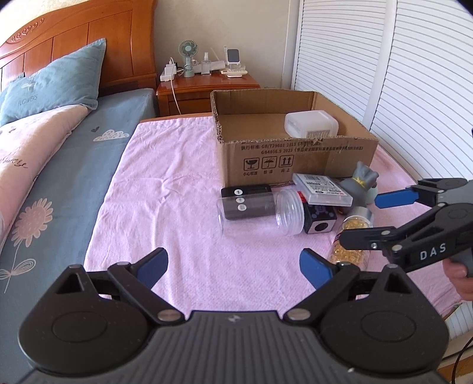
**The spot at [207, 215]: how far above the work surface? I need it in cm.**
0.0

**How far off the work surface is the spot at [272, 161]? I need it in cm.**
4.5

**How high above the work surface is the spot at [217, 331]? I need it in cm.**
14.9

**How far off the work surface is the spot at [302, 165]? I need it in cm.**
3.6

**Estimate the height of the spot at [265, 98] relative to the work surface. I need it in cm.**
4.5

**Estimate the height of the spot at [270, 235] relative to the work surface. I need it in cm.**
0.0

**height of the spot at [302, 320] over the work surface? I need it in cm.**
14.7

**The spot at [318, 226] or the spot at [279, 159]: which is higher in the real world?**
spot at [279, 159]

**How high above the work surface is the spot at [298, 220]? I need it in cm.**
3.7

